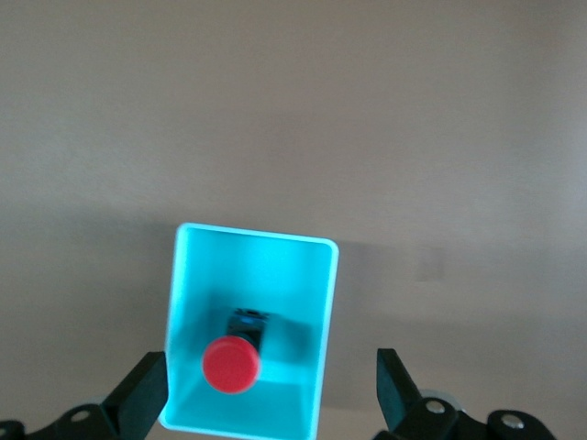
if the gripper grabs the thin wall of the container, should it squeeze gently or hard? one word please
gently

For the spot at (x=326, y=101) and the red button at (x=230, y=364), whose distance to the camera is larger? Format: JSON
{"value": "spot at (x=326, y=101)"}

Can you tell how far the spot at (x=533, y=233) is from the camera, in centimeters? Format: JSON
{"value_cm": 30.0}

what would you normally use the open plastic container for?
it's normally used for holding or sorting small items.

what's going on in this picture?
a bright blue rectangular bin with a red-topped black object inside sits on a plain greyish surface, with two black gripper fingers at the bottom of the view.

